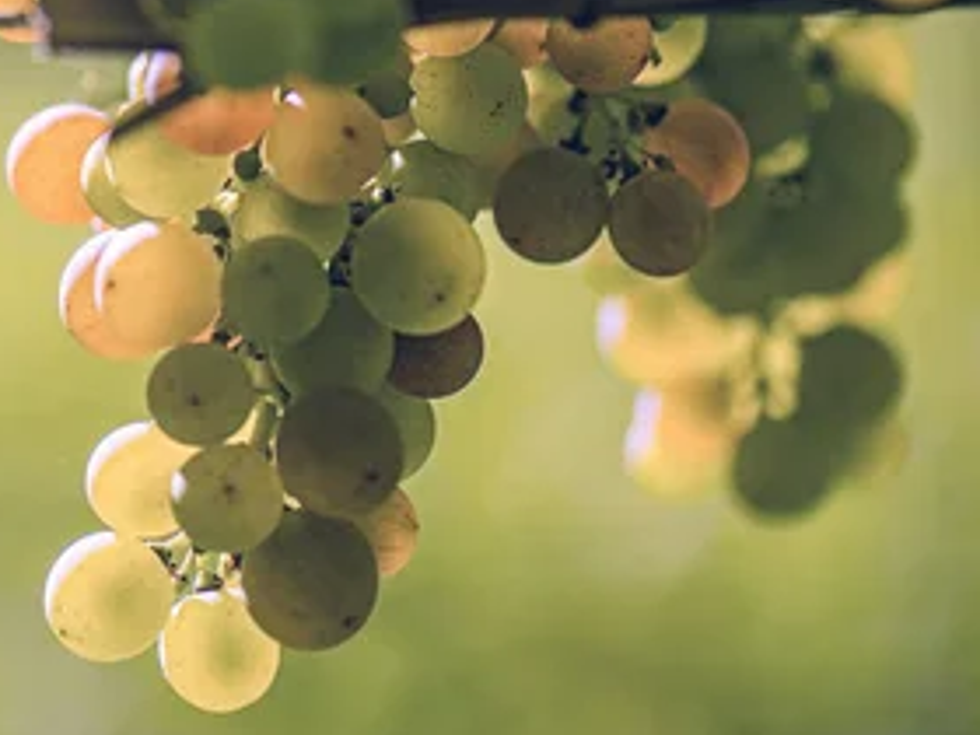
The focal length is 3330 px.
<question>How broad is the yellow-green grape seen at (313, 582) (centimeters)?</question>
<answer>1.6cm.</answer>
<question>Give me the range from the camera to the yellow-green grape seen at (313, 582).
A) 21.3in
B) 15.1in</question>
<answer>B</answer>
